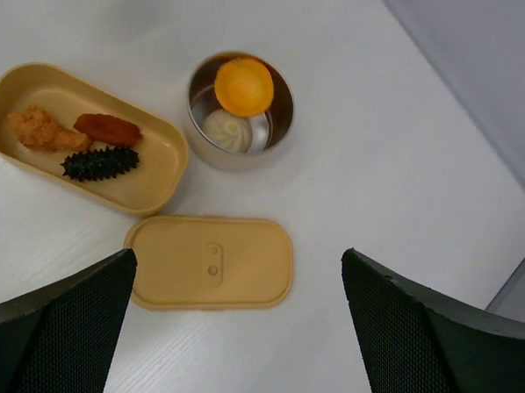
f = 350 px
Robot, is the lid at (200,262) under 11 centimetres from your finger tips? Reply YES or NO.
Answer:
NO
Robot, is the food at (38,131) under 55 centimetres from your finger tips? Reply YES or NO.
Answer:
YES
